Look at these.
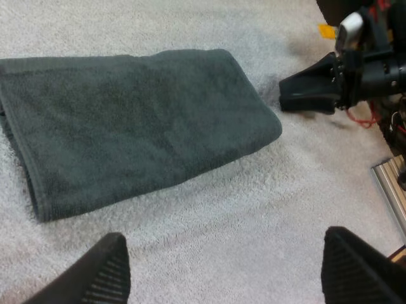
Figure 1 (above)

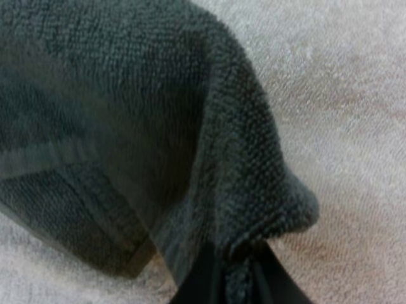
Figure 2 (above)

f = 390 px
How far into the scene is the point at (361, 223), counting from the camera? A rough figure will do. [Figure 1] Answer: 528 mm.
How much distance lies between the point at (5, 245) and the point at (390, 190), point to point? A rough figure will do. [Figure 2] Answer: 235 mm.
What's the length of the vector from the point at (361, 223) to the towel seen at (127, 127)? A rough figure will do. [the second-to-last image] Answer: 344 mm.
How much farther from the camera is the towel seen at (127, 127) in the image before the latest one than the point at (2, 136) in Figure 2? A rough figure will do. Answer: 167 mm.
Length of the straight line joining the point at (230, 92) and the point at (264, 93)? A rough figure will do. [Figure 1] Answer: 63 mm.
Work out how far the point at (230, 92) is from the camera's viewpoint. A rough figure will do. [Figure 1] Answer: 475 mm.
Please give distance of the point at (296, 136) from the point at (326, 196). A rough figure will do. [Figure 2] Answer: 42 mm.
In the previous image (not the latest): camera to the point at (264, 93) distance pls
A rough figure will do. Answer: 517 mm.
